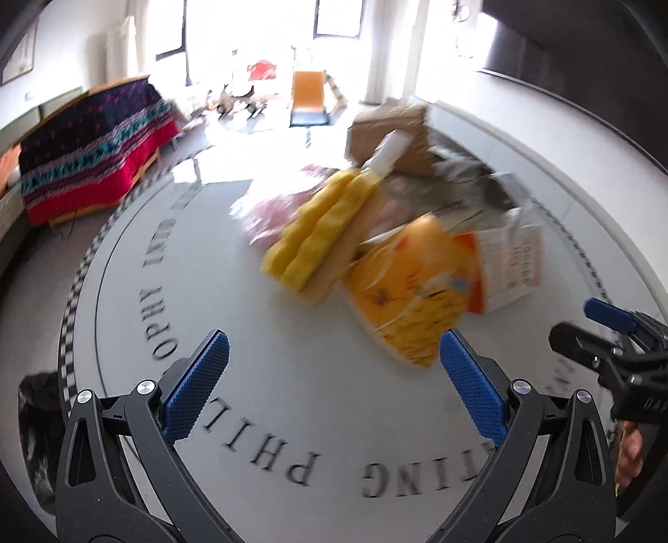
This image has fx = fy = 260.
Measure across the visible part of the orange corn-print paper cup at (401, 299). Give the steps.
True size ≈ 8.6 cm
Edge pixels: (378, 337), (445, 229)
Apparent size = √((445 − 378)² + (337 − 229)²) = 127 px
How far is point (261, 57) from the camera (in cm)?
217.0
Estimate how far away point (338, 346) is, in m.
0.182
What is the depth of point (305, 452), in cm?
12.5
